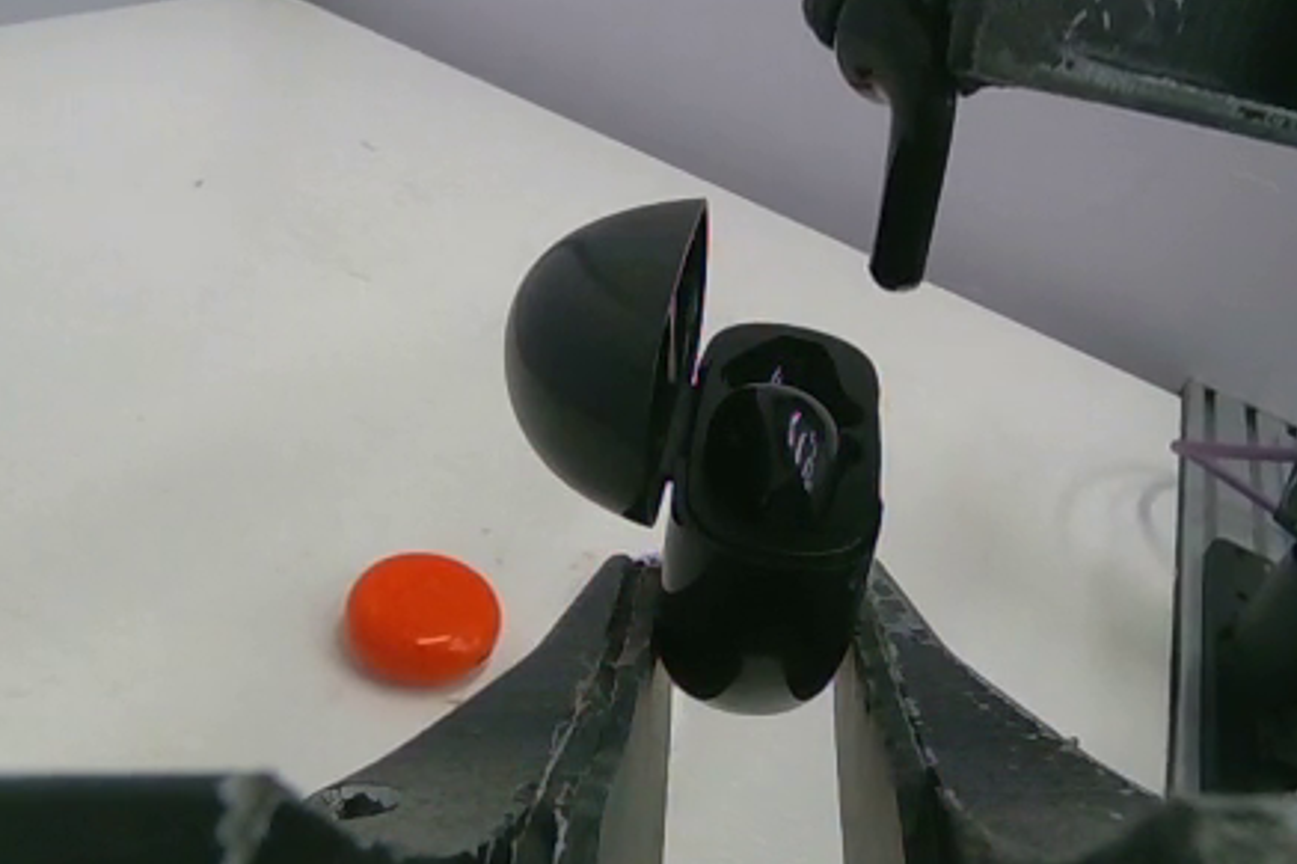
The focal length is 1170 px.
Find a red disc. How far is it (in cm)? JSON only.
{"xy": [419, 610], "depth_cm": 36.9}
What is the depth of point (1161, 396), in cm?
74.0
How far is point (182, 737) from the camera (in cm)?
32.6
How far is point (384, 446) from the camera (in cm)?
45.7
